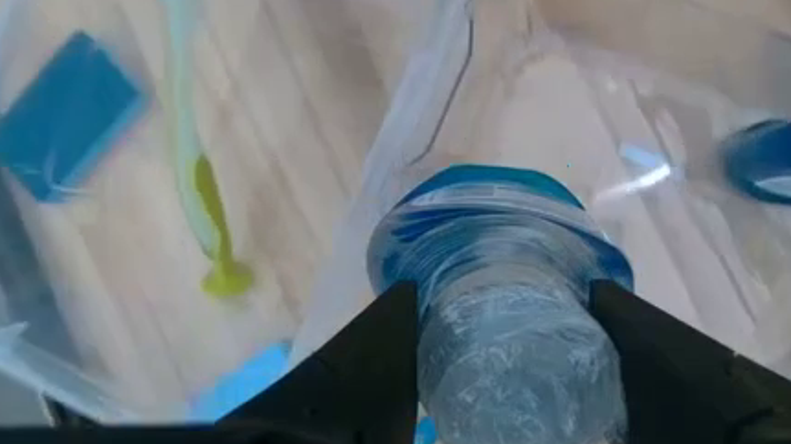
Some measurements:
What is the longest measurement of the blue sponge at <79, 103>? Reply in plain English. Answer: Roughly 4.2 inches.
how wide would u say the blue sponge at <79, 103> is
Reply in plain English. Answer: About 2.8 inches.
